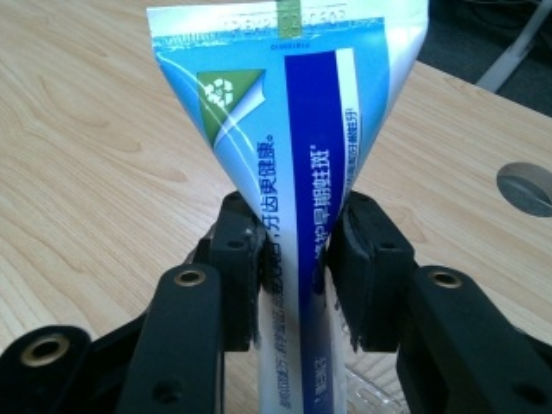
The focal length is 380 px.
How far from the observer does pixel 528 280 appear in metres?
0.241

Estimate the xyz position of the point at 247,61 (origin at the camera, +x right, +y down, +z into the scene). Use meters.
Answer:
(-0.006, -0.029, 0.074)

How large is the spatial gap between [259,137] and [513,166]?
0.289 metres

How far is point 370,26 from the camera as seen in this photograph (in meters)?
0.074

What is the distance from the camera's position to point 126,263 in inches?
9.41

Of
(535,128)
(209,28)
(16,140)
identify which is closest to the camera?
(209,28)

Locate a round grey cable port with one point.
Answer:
[532, 187]

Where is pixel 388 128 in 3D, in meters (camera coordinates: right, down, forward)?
(0.092, -0.064, 0.310)

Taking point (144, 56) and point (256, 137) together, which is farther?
point (144, 56)

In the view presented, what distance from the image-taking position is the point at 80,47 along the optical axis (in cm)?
35.8

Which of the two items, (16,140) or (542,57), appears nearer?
(16,140)

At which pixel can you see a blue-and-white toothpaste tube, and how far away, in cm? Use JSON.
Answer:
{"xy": [297, 147], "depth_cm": 7.8}

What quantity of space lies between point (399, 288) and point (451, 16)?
177.2cm

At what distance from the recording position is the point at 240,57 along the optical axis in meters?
0.074

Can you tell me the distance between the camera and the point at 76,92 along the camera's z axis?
32.4 centimetres

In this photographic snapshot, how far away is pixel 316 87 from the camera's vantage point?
7.5 centimetres

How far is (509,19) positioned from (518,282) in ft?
5.538

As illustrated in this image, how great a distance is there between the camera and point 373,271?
0.074m

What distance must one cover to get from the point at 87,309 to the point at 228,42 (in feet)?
0.671
